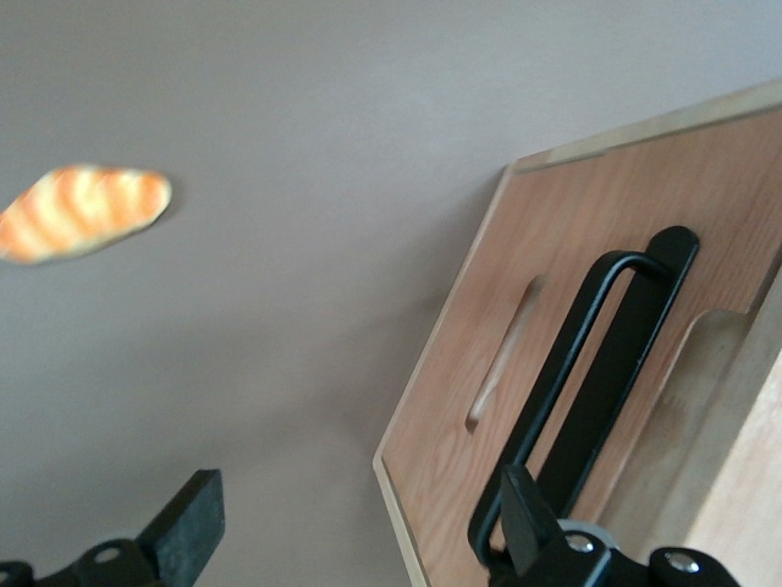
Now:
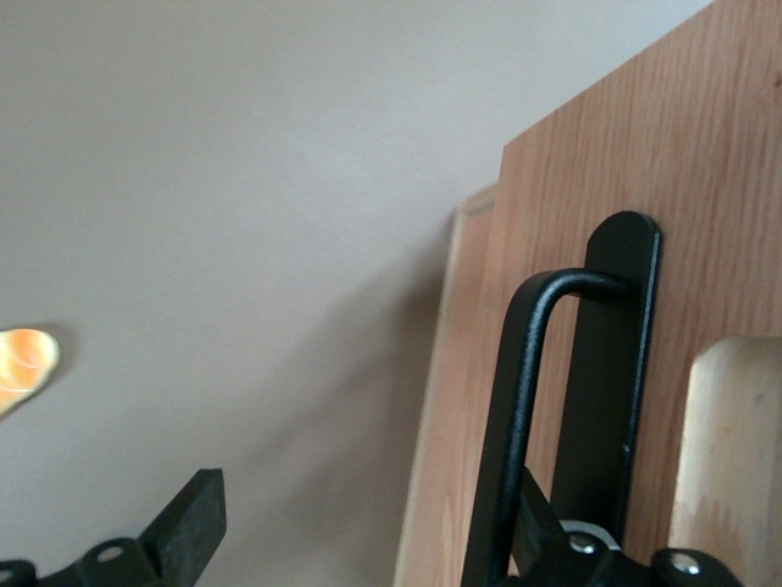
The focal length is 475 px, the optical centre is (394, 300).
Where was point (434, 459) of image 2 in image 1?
[433, 359]
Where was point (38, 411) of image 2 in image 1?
[145, 240]
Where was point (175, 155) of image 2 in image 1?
[289, 62]
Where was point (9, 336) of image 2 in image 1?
[139, 176]
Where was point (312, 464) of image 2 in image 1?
[337, 339]
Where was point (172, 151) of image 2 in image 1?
[288, 57]
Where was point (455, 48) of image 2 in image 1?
[545, 22]
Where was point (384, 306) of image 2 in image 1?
[425, 230]
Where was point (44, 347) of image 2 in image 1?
[162, 192]
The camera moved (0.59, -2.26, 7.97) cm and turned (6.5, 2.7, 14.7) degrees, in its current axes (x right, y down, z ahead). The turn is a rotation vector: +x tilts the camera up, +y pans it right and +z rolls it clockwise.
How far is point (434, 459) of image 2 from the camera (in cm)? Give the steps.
Same point in image 1: (433, 359)
Lens distortion: small
Corrected for the turn = (433, 359) rotated by (-6.5, -2.7, -14.7) degrees = (432, 405)
Parallax in y = 405 - 459 = -54 px
Pixels from centre = 405 - 300 = 105 px
Depth = (focal length * move down - pixels from centre * move ahead) / parallax = (475 * (-2.26) - 105 * 7.97) / (-54) = (-1073.5 - 836.85) / (-54) = -1910.35 / (-54) = 35.4 cm
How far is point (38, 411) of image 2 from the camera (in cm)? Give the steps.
Same point in image 1: (145, 240)
Lens distortion: small
Corrected for the turn = (145, 240) rotated by (-6.5, -2.7, -14.7) degrees = (116, 362)
Parallax in x = 116 - 38 = 78 px
Pixels from centre = 116 - 394 = -278 px
Depth = (focal length * move right - pixels from centre * move ahead) / parallax = (475 * 0.59 - (-278) * 7.97) / 78 = (280.25 - (-2215.66)) / 78 = 2495.91 / 78 = 32.0 cm
